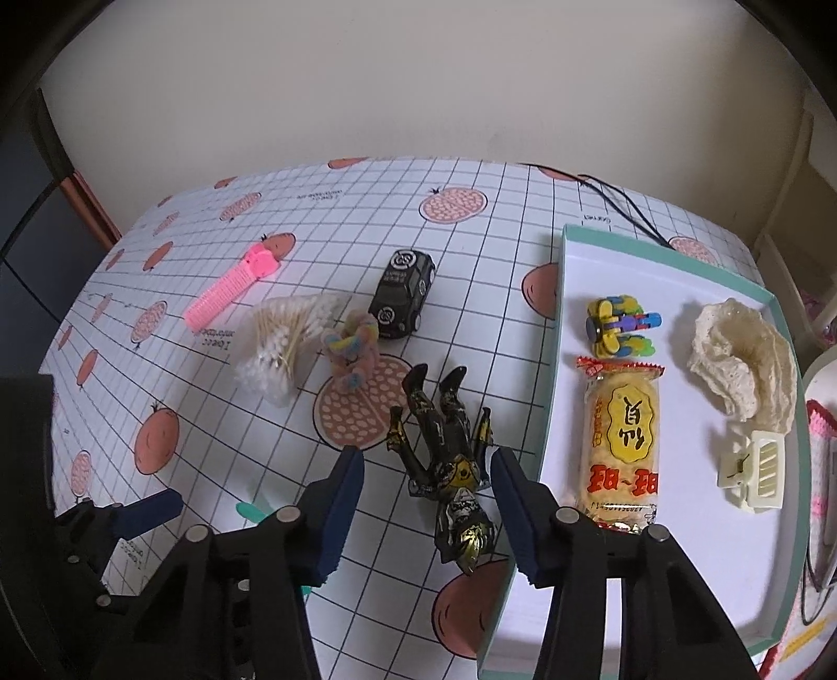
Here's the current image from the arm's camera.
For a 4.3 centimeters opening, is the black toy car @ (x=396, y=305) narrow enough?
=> yes
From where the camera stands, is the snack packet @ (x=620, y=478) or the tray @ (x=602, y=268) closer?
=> the snack packet
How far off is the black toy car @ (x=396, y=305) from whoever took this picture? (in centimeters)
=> about 20 centimeters
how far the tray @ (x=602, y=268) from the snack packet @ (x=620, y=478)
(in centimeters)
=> about 17 centimeters
